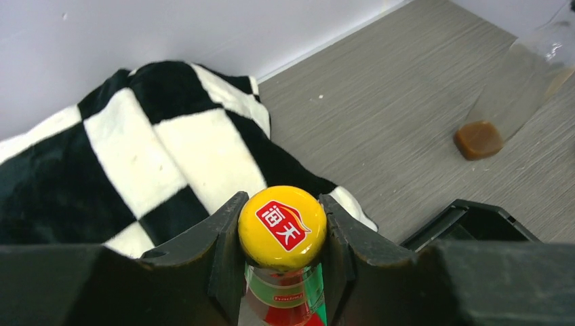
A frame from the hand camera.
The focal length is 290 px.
Between the yellow cap at x=282, y=226 and the surface at x=374, y=64, how far is it?
A. 119.6 centimeters
B. 55.4 centimeters
-> B
Which one is deeper in the image, the surface at x=374, y=64 or the yellow cap at x=282, y=226?
A. the surface at x=374, y=64
B. the yellow cap at x=282, y=226
-> A
what depth is the surface at x=378, y=177 at
A. 45.8 centimeters
B. 25.8 centimeters
-> A
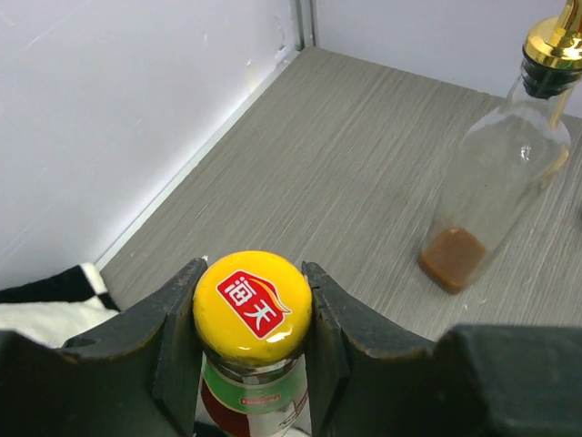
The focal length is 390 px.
Between the yellow-capped bottle at x=252, y=305 and the surface at x=162, y=208, how far is it?
A. 43.6 centimeters
B. 21.6 centimeters
C. 10.7 centimeters
-> A
Which one is deeper in the image, the yellow-capped bottle at x=252, y=305 or the surface at x=346, y=375?
A. the yellow-capped bottle at x=252, y=305
B. the surface at x=346, y=375
-> A
what depth is the surface at x=162, y=208 at
A. 50.7 centimeters
B. 32.5 centimeters
-> A
